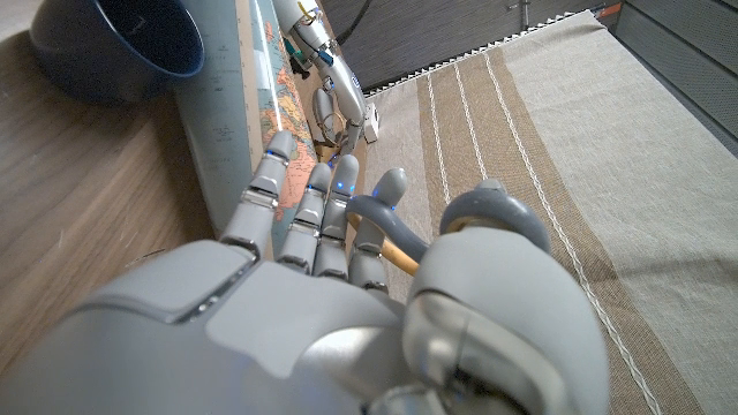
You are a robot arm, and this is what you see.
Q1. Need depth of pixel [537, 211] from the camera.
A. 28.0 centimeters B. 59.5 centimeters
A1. B

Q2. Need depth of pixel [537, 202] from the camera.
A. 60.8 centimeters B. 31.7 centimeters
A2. A

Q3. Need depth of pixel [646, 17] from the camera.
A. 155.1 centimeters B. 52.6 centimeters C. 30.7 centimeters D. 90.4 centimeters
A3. A

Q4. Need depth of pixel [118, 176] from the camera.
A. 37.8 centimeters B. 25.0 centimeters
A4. B

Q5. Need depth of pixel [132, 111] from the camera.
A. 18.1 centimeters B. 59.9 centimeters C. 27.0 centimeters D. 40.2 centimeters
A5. C

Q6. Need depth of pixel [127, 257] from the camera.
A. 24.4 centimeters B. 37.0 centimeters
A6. A

